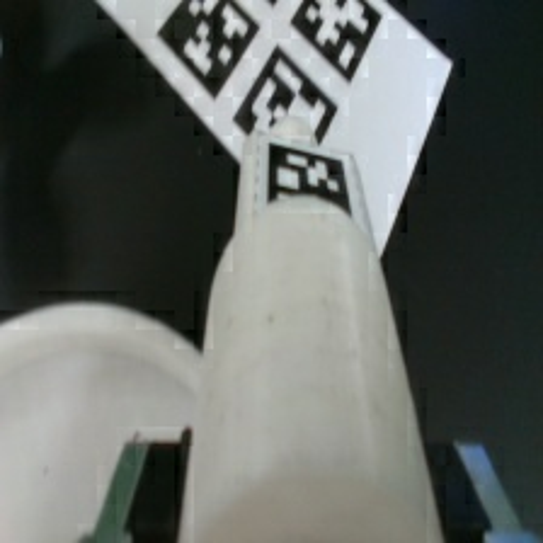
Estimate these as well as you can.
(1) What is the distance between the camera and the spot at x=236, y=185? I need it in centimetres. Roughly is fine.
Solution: 22 cm.
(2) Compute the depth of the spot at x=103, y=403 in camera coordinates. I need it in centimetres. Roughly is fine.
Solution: 17 cm.
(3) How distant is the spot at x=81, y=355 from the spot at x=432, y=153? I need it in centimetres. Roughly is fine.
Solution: 21 cm.
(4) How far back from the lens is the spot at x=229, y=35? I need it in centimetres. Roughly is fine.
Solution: 25 cm.
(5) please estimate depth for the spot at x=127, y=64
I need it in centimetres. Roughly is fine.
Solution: 24 cm.
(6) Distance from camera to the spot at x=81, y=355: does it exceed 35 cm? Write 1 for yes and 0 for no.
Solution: 0
